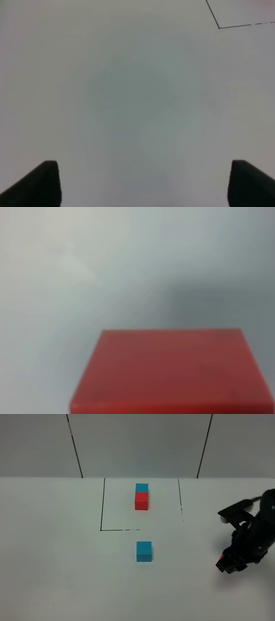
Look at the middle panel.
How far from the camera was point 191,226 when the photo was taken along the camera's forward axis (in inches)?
5.88

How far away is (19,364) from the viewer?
0.564 ft

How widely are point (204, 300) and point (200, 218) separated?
0.122 ft

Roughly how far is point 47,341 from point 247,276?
100 mm

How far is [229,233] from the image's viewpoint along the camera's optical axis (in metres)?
0.149

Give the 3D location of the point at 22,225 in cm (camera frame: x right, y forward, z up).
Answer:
(-5.2, 15.5, 3.8)

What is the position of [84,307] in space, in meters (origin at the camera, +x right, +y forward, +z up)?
(-0.025, 0.163, 0.001)

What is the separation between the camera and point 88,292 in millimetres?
161

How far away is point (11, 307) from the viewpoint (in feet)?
0.542

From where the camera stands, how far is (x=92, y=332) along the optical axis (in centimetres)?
16.6

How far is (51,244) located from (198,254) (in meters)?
0.067

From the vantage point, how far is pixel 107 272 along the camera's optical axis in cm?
15.8

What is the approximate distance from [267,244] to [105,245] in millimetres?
72

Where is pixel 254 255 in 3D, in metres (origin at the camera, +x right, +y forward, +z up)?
(0.053, 0.150, 0.025)

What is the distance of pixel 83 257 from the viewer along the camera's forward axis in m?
0.157

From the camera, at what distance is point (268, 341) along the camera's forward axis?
15.9cm

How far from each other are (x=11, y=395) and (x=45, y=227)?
8.6 cm

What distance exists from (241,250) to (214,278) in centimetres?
1.7
